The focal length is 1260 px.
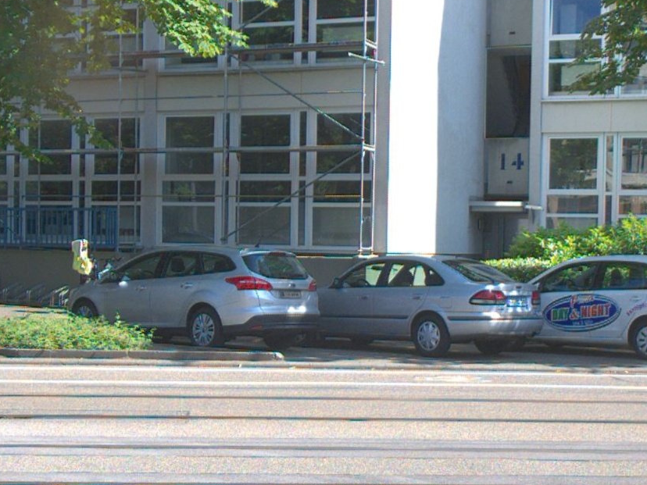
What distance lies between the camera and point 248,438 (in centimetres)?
980

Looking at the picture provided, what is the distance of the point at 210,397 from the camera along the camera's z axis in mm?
12390

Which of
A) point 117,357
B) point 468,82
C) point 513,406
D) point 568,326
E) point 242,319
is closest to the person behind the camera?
point 513,406

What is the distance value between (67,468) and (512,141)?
26.2 m

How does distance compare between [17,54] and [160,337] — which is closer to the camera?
[160,337]

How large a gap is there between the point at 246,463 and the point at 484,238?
83.0ft

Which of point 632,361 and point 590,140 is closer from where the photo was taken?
point 632,361

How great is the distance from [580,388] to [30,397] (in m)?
5.97

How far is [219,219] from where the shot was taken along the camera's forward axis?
91.3ft

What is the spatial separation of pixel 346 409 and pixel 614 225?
21.2 m

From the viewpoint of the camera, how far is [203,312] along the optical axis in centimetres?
1815

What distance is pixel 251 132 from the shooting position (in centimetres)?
3293

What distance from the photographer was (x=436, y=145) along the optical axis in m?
29.4

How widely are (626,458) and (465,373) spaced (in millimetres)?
6331

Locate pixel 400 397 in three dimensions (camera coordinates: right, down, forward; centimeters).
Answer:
(77, 150, 1274)

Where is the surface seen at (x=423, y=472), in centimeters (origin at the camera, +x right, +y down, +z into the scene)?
(68, 150, 862)

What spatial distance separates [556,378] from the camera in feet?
49.6

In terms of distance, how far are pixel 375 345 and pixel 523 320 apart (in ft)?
10.2

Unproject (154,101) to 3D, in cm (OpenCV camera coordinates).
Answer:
(-379, -301, 2827)

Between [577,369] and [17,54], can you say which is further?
[17,54]

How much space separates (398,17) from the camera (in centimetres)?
2668

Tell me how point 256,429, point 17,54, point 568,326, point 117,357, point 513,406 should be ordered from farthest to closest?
point 17,54
point 568,326
point 117,357
point 513,406
point 256,429

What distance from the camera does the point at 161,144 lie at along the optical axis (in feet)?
93.0
